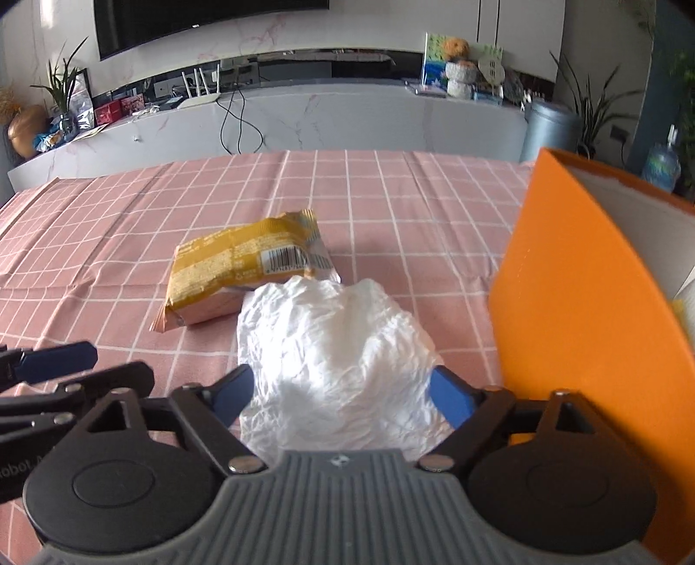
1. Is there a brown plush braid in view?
no
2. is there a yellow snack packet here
yes
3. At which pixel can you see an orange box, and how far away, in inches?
x=577, y=304, 4.0 in
